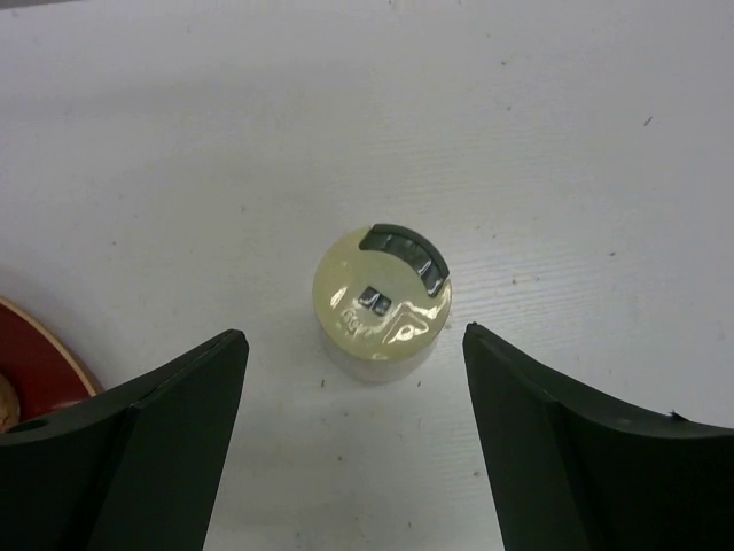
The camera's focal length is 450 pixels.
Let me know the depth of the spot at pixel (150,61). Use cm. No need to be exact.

29cm

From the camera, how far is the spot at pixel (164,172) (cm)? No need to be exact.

27cm

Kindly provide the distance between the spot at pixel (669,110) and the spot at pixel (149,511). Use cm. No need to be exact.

34cm

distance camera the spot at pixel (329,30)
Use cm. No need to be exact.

29cm

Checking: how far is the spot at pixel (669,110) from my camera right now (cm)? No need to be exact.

28cm

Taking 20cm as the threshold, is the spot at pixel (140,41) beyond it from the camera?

Yes

